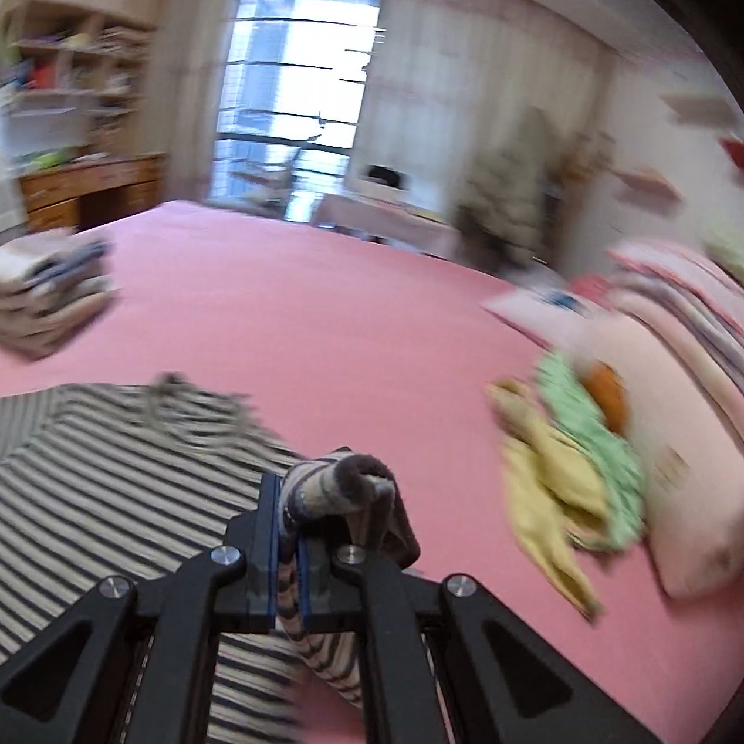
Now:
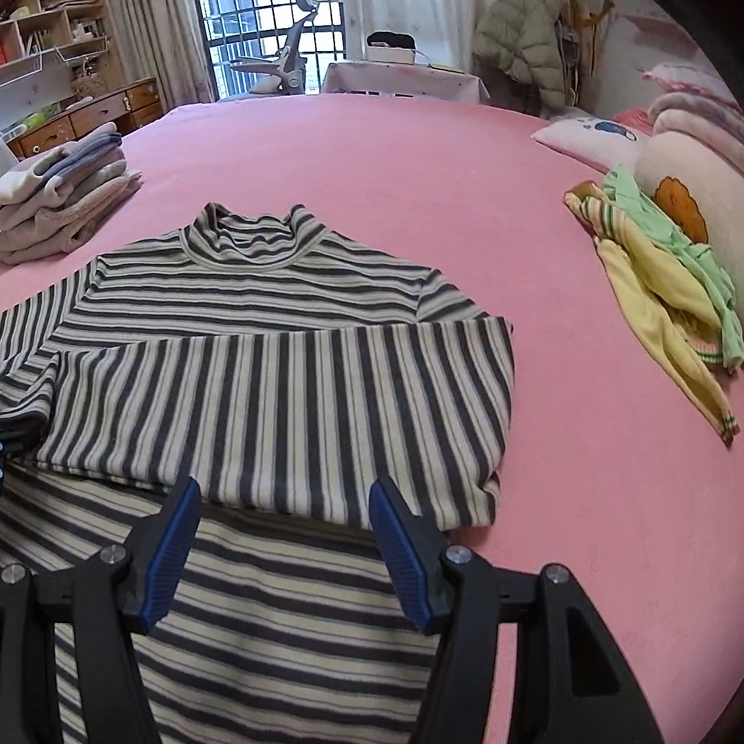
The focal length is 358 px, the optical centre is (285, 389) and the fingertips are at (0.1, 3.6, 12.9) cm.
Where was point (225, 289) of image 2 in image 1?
[160, 461]
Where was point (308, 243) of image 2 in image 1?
[235, 435]
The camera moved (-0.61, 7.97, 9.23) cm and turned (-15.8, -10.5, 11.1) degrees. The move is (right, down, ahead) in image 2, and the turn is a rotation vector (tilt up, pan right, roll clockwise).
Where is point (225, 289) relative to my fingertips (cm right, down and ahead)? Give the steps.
Match in image 1: (160, 461)
Lens distortion: too large to triangulate
Estimated depth ≈ 30.9 cm
Right of the camera ≈ -5.4 cm
Down from the camera ≈ -8.9 cm
From the fingertips = (right, down, depth) − fingertips = (-5.4, -8.9, 30.9) − (0.1, 3.6, 12.9) = (-5.5, -12.5, 18.0) cm
Between the fingers? no
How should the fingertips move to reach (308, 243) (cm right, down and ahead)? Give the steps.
Match in image 1: (235, 435)
Lens distortion: too large to triangulate
Estimated depth ≈ 32.2 cm
Right of the camera ≈ 2.2 cm
Down from the camera ≈ -13.9 cm
From the fingertips = (right, down, depth) − fingertips = (2.2, -13.9, 32.2) − (0.1, 3.6, 12.9) = (2.1, -17.5, 19.3) cm
Between the fingers? no
